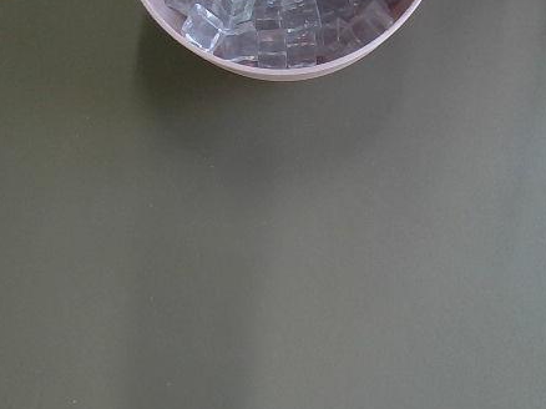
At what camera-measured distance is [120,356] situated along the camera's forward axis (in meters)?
0.43

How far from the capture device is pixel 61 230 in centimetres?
44.3

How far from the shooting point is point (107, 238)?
44.0cm

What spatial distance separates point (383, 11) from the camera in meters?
0.37

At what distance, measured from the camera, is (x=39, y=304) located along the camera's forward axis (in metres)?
0.44

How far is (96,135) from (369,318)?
0.25 m

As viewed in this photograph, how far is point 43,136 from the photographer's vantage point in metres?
0.45

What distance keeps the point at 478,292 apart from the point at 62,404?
31.9 centimetres

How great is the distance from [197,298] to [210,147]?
0.11 metres

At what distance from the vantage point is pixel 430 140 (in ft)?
1.41

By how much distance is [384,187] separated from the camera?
1.405 feet

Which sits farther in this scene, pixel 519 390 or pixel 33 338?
pixel 33 338

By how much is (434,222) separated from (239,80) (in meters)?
0.18

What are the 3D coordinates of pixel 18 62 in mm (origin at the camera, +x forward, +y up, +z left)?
(456, 109, 196)

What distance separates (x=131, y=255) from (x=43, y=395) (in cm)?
12.4

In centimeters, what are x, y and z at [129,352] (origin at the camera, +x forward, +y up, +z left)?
(43.1, -11.0, 10.7)

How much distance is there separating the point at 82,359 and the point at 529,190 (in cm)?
35.5

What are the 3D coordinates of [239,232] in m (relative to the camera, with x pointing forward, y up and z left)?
(0.433, -0.021, 0.025)

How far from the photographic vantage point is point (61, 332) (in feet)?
1.43
